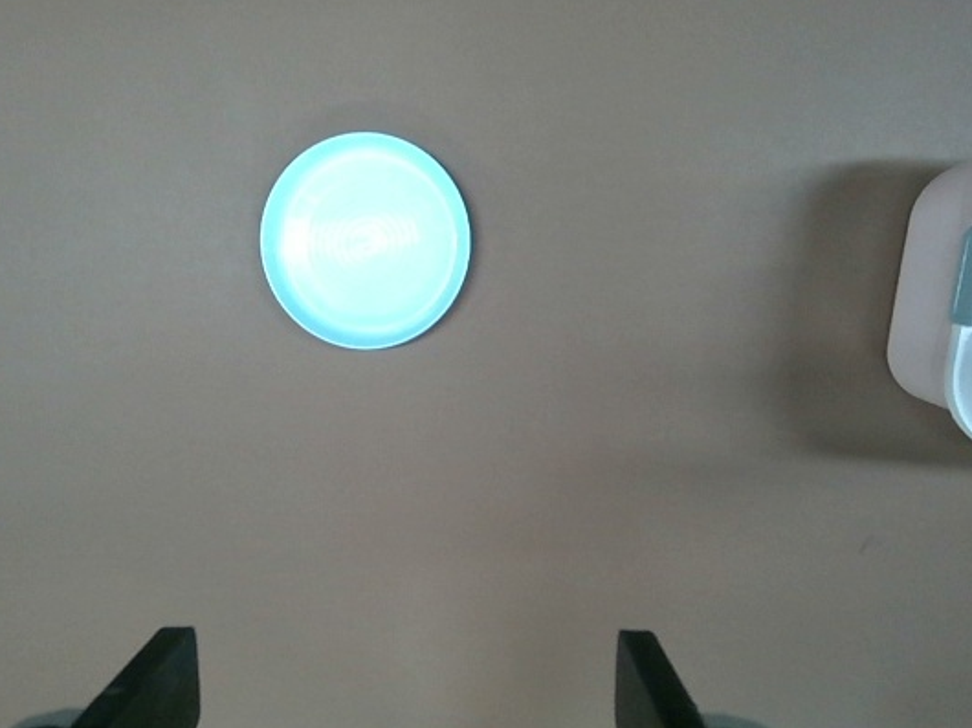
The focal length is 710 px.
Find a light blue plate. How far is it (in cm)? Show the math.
Position in the image: (365, 228)
Edges: (365, 132), (365, 347)
Span in the image = 347 - 132 = 215 px
Physical span: about 18.5 cm
Distance from the camera = focal length * physical span / span in the image = 710 * 18.5 / 215 = 61.1 cm
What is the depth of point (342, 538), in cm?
68.4
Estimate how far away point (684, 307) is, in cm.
62.5
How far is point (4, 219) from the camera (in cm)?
65.7
